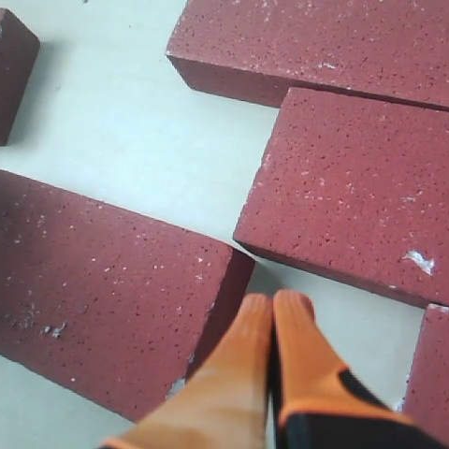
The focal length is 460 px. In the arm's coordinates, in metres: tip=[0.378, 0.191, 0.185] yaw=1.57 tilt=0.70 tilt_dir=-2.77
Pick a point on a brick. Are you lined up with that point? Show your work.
Brick: pixel (103, 296)
Going straight down, the gripper lands at: (357, 336)
Offset right in the image ≈ -0.160 m
Offset up in the image ≈ 0.024 m
Image right, in the arm's axes = (cos(yaw), sin(yaw)) = (cos(1.57), sin(1.57)) = (0.001, 1.000)
Image up, in the arm's axes = (-sin(yaw), cos(yaw)) = (-1.000, 0.001)
Move = offset right · image right + offset up · image up = -0.160 · (0.001, 1.000) + 0.024 · (-1.000, 0.001) = (-0.024, -0.160) m
New position = tip + move = (0.378, 0.191) + (-0.024, -0.160) = (0.354, 0.031) m
Distance to move = √((-0.024)² + (-0.160)²) = 0.162 m
Lined up (within 0.02 m)? 0.162 ≥ 0.02, so no
